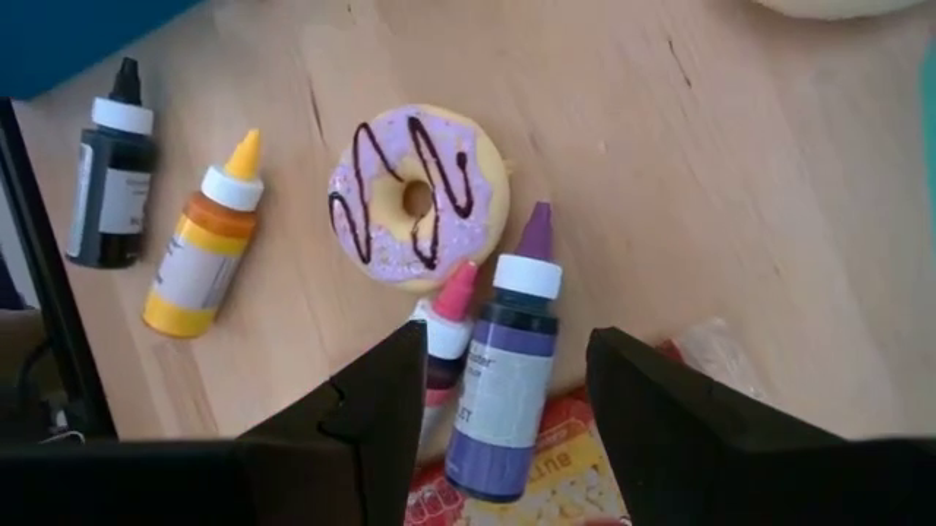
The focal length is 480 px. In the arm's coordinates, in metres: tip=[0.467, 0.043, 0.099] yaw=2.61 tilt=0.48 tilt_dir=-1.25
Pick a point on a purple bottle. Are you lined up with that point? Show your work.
Purple bottle: at (489, 459)
Where the gripper would land: (579, 292)
Error right in the picture ≈ -0.027 m
Error up in the picture ≈ -0.062 m
Picture right, in the arm's axes = (cos(yaw), sin(yaw)) = (cos(2.61), sin(2.61)) = (-0.862, 0.507)
Picture up, in the arm's axes = (-sin(yaw), cos(yaw)) = (-0.507, -0.862)
Move = error right × picture right + error up × picture up = -0.027 × (-0.862, 0.507) + (-0.062) × (-0.507, -0.862) = (0.055, 0.040) m
New position = tip + move = (0.467, 0.043) + (0.055, 0.040) = (0.522, 0.083) m
Distance to move = √(0.055² + 0.040²) = 0.068 m
Lined up (within 0.02 m)? 0.068 ≥ 0.02, so no
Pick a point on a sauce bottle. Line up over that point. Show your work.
Sauce bottle: at (215, 225)
Where the gripper would land: (579, 292)
Error right in the picture ≈ -0.176 m
Error up in the picture ≈ 0.030 m
Picture right, in the arm's axes = (cos(yaw), sin(yaw)) = (cos(2.61), sin(2.61)) = (-0.862, 0.507)
Picture up, in the arm's axes = (-sin(yaw), cos(yaw)) = (-0.507, -0.862)
Move = error right × picture right + error up × picture up = -0.176 × (-0.862, 0.507) + 0.030 × (-0.507, -0.862) = (0.137, -0.115) m
New position = tip + move = (0.467, 0.043) + (0.137, -0.115) = (0.604, -0.072) m
Distance to move = √(0.137² + (-0.115)²) = 0.179 m
Lined up to begin with (within 0.02 m)? 0.179 ≥ 0.02, so no
